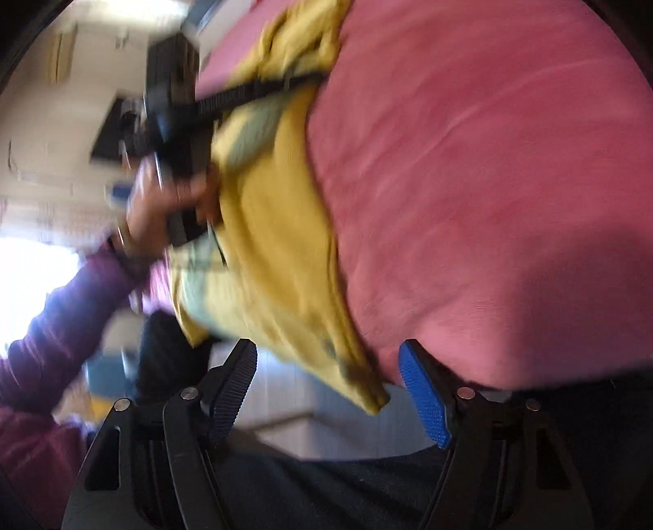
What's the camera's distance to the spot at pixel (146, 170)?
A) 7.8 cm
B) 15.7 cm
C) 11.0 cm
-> B
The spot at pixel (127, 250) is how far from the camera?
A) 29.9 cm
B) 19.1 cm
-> B
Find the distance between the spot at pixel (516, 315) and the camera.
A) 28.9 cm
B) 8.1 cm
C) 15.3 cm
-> B
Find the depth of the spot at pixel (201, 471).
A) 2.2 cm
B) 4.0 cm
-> B
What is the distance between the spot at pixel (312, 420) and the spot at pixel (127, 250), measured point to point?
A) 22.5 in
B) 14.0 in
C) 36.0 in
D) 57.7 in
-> C
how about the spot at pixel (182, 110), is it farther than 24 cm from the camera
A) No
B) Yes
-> A
